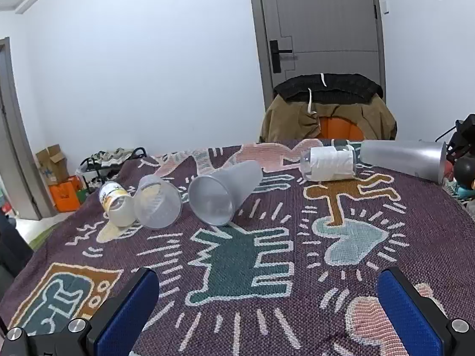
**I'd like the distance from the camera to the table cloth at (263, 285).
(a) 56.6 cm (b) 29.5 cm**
(b) 29.5 cm

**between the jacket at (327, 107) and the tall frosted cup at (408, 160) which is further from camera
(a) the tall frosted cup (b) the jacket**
(b) the jacket

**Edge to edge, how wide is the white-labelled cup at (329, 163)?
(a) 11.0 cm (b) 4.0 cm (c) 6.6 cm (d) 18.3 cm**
(c) 6.6 cm

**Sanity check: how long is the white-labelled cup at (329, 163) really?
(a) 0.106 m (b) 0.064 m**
(a) 0.106 m

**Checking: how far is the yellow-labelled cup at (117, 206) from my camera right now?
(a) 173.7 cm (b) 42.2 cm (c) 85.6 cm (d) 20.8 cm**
(b) 42.2 cm

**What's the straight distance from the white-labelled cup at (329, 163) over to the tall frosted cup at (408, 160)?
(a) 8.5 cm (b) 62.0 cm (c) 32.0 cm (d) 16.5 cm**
(d) 16.5 cm

